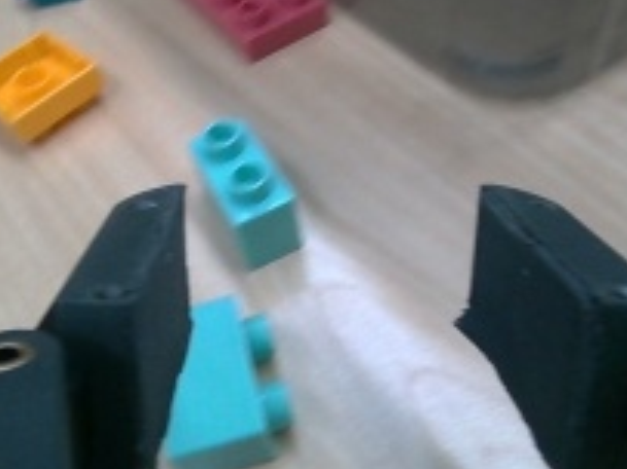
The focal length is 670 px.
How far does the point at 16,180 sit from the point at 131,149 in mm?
35

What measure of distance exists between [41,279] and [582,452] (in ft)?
0.45

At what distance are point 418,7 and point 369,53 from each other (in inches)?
1.12

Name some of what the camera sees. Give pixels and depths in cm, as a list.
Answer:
- cyan brick (227, 390): 13.2 cm

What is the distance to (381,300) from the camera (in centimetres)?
15.6

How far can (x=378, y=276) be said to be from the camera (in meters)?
0.16

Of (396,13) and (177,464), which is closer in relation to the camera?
(177,464)

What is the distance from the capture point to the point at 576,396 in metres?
0.08

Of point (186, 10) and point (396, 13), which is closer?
point (396, 13)

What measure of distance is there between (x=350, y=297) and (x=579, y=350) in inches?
3.38

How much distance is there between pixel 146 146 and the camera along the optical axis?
0.639 feet

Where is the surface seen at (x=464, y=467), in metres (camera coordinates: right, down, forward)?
(0.029, 0.045, 0.133)

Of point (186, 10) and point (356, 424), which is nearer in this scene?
point (356, 424)

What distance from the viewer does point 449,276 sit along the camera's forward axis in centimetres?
15.9

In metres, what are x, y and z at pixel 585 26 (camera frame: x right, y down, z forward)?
(0.066, -0.051, 0.164)

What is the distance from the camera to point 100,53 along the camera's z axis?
0.22 metres

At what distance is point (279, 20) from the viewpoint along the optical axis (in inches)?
8.28

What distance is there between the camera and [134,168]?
190 mm
